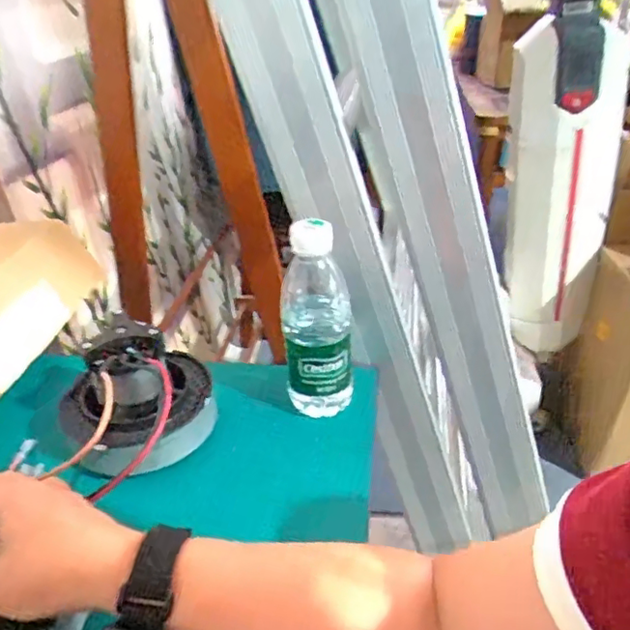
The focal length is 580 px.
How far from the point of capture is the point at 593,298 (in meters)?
1.409

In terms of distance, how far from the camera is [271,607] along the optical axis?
30.6 cm

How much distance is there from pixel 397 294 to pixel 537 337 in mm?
1005

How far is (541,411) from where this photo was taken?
155.4 cm

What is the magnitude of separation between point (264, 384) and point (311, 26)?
1.067ft

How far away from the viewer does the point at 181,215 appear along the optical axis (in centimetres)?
163.7

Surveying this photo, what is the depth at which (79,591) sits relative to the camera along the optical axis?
0.297 meters

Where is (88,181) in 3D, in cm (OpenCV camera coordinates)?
(-44.5, -26.3, 113.8)

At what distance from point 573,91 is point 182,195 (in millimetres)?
1043

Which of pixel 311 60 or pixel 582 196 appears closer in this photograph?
pixel 311 60

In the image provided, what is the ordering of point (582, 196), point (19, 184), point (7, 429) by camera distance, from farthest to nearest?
point (582, 196) → point (19, 184) → point (7, 429)

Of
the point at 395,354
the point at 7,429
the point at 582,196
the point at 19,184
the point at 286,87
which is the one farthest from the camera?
the point at 582,196

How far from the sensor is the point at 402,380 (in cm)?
61.2

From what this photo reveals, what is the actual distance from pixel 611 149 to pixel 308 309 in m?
1.080

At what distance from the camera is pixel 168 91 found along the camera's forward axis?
1.449 m

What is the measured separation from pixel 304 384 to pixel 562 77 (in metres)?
0.898

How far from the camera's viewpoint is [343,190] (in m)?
0.530

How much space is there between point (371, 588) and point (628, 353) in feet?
4.640

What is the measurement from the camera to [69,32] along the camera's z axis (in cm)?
108.7

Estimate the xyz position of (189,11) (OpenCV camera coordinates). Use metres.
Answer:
(-0.154, -0.375, 0.714)

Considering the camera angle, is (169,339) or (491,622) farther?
(169,339)

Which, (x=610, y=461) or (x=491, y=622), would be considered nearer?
(x=491, y=622)

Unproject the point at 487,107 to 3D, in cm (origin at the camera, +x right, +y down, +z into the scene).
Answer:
(58.6, -70.4, 196.9)
